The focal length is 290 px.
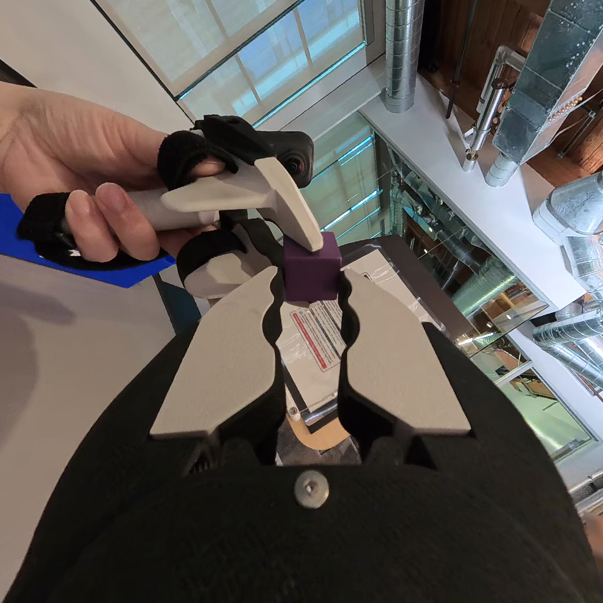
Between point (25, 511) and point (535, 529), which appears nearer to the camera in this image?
point (535, 529)

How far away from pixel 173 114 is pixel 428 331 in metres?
3.391

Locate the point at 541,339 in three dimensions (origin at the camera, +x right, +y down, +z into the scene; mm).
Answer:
(2460, 369, 2890)

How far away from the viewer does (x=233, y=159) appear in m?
0.151

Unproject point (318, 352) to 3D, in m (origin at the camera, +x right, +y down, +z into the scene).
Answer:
(0.033, 0.088, 0.533)

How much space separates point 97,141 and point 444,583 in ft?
0.711

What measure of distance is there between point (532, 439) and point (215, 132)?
0.184m

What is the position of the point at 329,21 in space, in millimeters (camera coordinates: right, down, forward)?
(284, -2785, 2713)

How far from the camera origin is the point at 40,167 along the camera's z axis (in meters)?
0.166

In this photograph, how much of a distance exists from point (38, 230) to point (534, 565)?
8.38 inches

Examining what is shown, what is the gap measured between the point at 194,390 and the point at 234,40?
3.413 m

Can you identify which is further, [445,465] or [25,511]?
[25,511]

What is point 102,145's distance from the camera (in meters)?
0.160

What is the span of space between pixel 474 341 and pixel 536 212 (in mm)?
2531

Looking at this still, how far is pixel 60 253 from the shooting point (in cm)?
16.4

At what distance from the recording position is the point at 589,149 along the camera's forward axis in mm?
2326

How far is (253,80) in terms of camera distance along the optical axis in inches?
112.71

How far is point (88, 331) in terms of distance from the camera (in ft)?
1.341

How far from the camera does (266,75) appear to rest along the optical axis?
2878 millimetres

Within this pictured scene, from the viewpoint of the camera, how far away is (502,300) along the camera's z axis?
4242 mm
